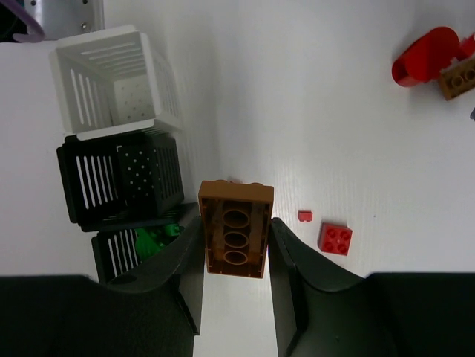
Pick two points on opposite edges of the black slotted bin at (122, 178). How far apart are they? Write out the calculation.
Real size: about 11.6 cm
Edge pixels: (64, 187), (178, 171)
Size in pixels = sqrt((178 - 64)^2 + (187 - 171)^2) = 115 px
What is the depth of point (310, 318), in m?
0.063
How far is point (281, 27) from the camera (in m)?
0.338
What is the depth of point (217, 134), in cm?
35.1
